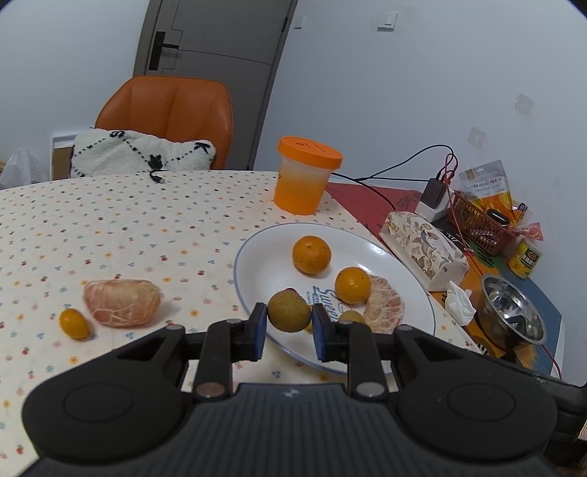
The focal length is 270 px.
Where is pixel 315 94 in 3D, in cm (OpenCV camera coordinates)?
(12.5, -76.4, 123.3)

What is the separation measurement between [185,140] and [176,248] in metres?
0.640

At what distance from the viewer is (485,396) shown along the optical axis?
47 millimetres

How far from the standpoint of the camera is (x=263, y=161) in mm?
1732

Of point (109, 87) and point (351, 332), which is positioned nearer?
point (351, 332)

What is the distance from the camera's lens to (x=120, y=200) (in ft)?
1.101

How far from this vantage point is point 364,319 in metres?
0.234

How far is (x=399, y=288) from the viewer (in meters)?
0.292

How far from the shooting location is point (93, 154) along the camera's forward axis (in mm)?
597

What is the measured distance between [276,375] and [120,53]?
164.7 cm

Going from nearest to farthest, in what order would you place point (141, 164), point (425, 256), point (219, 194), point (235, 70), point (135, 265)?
point (135, 265) → point (425, 256) → point (219, 194) → point (141, 164) → point (235, 70)

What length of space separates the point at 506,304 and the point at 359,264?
0.872 ft

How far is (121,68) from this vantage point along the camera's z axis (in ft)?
3.403

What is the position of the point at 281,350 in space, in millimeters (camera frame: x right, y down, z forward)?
(-8, 89, 218)

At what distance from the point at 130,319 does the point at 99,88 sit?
155.0 centimetres

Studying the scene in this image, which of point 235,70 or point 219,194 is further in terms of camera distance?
point 235,70

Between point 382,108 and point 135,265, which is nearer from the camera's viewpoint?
point 135,265

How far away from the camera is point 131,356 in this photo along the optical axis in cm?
7.4

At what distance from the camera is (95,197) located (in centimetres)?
32.4

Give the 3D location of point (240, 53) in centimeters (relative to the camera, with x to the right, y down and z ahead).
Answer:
(-30.2, -114.7, 132.1)

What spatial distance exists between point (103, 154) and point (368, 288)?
761 mm

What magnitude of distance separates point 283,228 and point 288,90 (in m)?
1.416

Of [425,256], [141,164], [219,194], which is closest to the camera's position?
[425,256]
